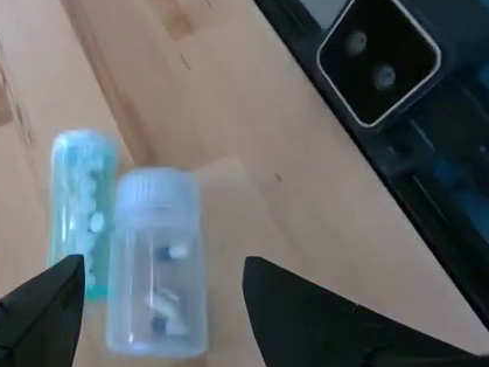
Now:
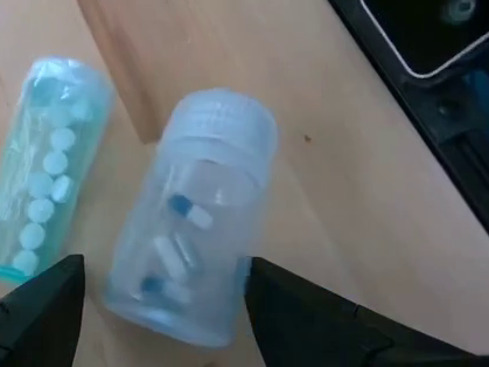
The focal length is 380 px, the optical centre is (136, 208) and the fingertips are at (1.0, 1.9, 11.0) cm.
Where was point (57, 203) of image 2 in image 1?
[96, 234]
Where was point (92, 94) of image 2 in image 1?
[105, 151]
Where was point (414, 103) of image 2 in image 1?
[367, 146]
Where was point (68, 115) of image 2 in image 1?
[89, 168]
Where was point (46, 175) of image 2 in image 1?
[83, 216]
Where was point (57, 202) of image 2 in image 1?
[96, 233]
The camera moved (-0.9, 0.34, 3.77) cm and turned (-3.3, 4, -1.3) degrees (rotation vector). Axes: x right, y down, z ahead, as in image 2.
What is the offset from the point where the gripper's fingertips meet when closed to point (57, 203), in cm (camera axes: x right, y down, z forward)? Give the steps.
Match in image 1: (96, 234)
Lens distortion: too large to triangulate
Depth ≈ 11.0 cm
Right of the camera = (x - centre x) * depth / focal length = (57 - 136) * 11.0 / 380 = -2.3 cm
Down from the camera = (y - centre y) * depth / focal length = (203 - 208) * 11.0 / 380 = -0.1 cm
From the fingertips = (right, down, depth) - fingertips = (-2.3, -0.1, 11.0) - (1.0, 1.9, 11.0) = (-3.3, -2.0, 0.0) cm
If I closed now, would that point be between the fingertips? no
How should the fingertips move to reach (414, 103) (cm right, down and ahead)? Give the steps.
Match in image 1: (367, 146)
Lens distortion: small
With the camera's turn undone = (367, 146) rotated by (3.3, -4, 1.3) degrees = (336, 131)
Shift in x = 336 - 414 = -78 px
Pixels from centre = 336 - 136 = 200 px
Depth = (focal length * move right - pixels from centre * move ahead) / shift = (380 * (-0.9) - 200 * 3.77) / (-78) = (-342 - 754) / (-78) = -1096 / (-78) = 14.1 cm
Right of the camera ≈ 10.5 cm
Down from the camera ≈ -4.0 cm
From the fingertips = (right, down, depth) - fingertips = (10.5, -4.0, 14.1) - (1.0, 1.9, 11.0) = (9.5, -5.9, 3.1) cm
If I closed now, would that point be between the fingertips? no
